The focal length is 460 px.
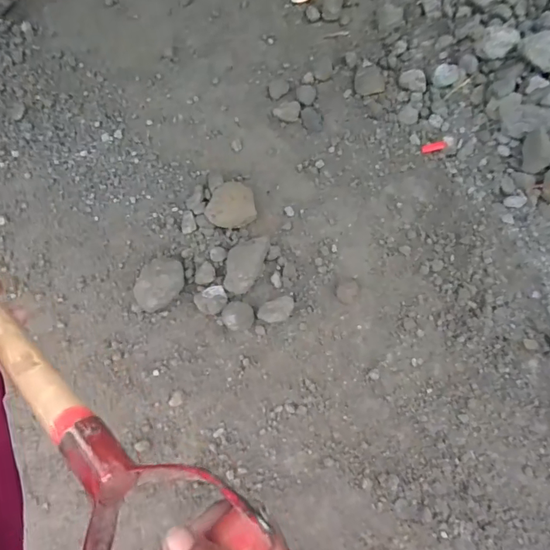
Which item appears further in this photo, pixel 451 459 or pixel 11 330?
pixel 451 459

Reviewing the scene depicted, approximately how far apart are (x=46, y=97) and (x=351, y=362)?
1446mm

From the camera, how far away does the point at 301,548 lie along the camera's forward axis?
44.99 inches

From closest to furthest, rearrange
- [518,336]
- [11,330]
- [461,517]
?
[11,330] → [461,517] → [518,336]

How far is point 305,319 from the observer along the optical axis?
53.32 inches

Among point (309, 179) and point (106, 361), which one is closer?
point (106, 361)

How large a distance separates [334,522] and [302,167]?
3.571 ft

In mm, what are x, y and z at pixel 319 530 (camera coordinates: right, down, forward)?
(114, 657, 1158)

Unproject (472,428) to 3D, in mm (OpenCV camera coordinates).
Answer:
(538, 418, 1226)

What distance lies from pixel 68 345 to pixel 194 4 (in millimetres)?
1463

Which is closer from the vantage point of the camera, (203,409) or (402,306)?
(203,409)

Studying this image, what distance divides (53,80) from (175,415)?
134.5cm

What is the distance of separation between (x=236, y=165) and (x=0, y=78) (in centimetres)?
98.1

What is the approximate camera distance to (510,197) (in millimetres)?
1364

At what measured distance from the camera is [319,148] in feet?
5.188

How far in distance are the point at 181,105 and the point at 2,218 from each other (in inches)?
28.20

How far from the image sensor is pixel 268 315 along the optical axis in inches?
50.70

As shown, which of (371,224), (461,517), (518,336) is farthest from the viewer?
(371,224)

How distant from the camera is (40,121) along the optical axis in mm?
1638

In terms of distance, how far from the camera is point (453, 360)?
130.3cm

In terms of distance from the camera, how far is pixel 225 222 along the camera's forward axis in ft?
4.758

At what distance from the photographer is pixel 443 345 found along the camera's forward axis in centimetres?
132.4

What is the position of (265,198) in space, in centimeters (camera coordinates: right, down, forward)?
(-3.2, -25.9, 154.6)
